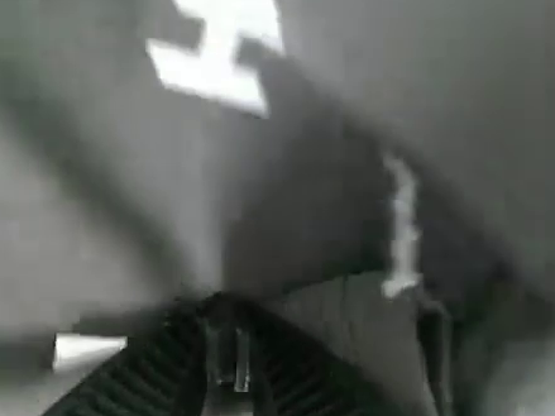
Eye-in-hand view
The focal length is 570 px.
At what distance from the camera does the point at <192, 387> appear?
The depth is 108 mm.
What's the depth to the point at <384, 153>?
Depth: 116 mm.
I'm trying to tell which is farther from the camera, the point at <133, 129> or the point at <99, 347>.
The point at <99, 347> is farther.
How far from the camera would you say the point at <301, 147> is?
The depth is 117 mm.
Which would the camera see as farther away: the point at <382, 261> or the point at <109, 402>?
The point at <382, 261> is farther.
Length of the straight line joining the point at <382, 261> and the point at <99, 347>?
That's roughly 71 mm.
